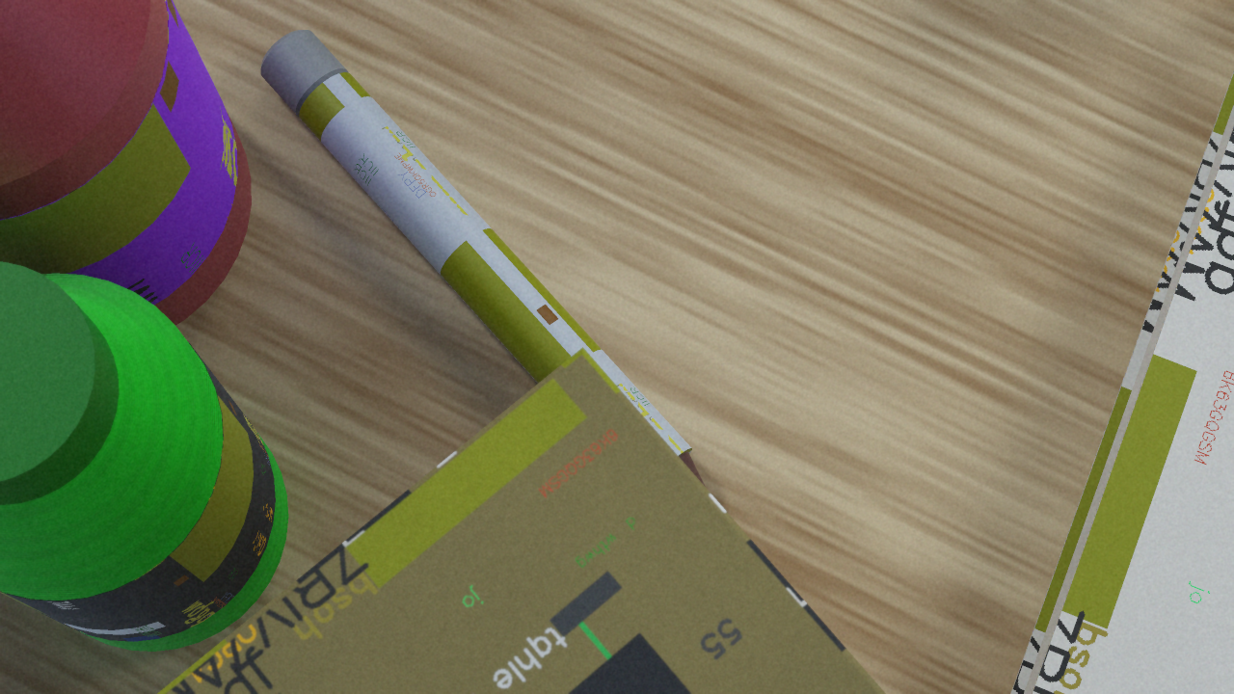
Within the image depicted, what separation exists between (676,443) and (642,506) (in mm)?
121

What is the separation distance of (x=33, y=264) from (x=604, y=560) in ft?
0.43

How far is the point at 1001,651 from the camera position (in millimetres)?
356

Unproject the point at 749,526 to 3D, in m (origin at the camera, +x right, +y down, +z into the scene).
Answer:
(0.024, 0.032, 0.362)

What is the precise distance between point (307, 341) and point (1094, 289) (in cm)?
14.6

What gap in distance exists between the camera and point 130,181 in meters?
0.31

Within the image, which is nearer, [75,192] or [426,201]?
[75,192]

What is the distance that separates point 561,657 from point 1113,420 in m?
0.17

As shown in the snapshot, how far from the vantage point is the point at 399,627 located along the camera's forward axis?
0.23m

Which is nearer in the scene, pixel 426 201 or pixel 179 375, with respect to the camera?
pixel 179 375

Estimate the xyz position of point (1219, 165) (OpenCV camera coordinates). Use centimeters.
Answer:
(11.1, -3.3, 37.0)

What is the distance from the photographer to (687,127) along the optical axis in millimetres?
382

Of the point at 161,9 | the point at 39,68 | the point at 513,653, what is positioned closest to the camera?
the point at 513,653

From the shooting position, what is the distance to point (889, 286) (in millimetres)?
374

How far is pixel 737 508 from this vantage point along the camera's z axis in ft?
1.19

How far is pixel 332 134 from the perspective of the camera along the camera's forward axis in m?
0.37

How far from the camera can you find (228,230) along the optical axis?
0.36 m
